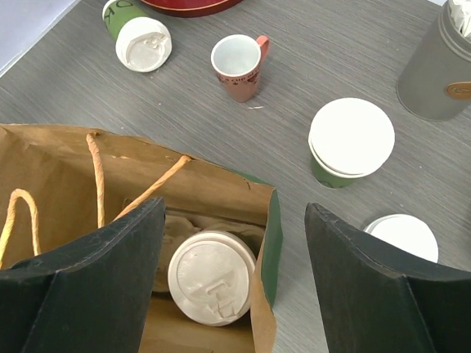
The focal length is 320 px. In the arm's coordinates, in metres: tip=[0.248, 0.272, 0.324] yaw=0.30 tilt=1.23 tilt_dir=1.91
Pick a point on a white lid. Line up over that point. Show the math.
White lid: pixel (351, 136)
Spot straight below the gripper: (264, 262)
Error right in the image ≈ 0.102 m
Error up in the image ≈ 0.121 m
Image right, in the arm's axes = (cos(yaw), sin(yaw)) = (cos(0.30), sin(0.30)) = (0.955, 0.296)
Image up, in the arm's axes = (-sin(yaw), cos(yaw)) = (-0.296, 0.955)
Move = error right × image right + error up × image up = 0.102 × (0.955, 0.296) + 0.121 × (-0.296, 0.955) = (0.062, 0.146) m
Goal = tip + move = (0.248, 0.272) + (0.062, 0.146) = (0.310, 0.418) m
Distance to move = √(0.062² + 0.146²) = 0.159 m
Already lined up (within 0.02 m)? 0.159 ≥ 0.02, so no
